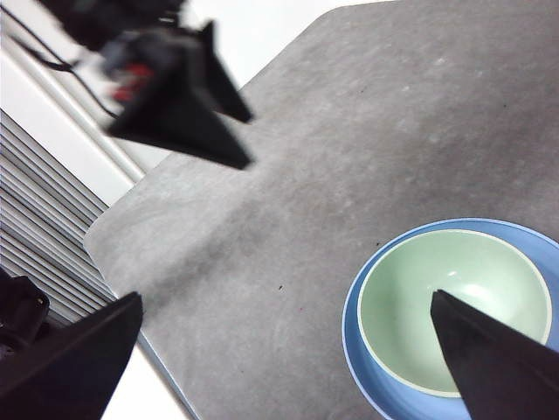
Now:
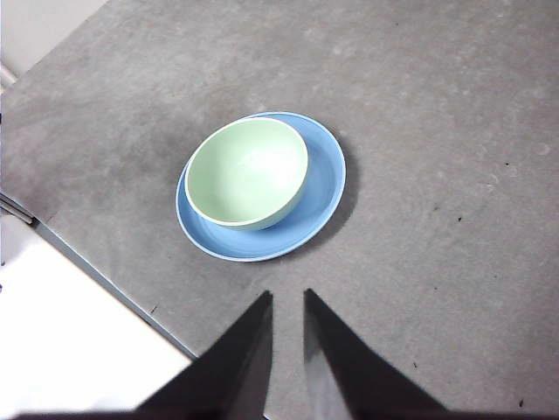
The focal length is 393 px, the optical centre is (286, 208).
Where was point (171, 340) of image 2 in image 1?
out of view
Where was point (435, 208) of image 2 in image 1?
out of view
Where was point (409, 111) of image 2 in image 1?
[529, 205]
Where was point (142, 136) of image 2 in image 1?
[232, 235]
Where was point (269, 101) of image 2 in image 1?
[358, 196]
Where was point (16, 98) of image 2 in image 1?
[135, 199]
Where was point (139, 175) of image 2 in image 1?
[224, 274]
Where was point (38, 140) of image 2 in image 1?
[146, 238]
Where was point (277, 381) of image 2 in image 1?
out of view
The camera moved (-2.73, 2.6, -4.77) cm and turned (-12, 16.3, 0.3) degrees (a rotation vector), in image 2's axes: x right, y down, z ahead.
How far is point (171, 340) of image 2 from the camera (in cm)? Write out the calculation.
Match in image 1: out of view, so can't triangulate
Depth ≈ 41.0 cm
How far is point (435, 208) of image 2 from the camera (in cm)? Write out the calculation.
Match in image 1: out of view, so can't triangulate
Depth ≈ 40.3 cm
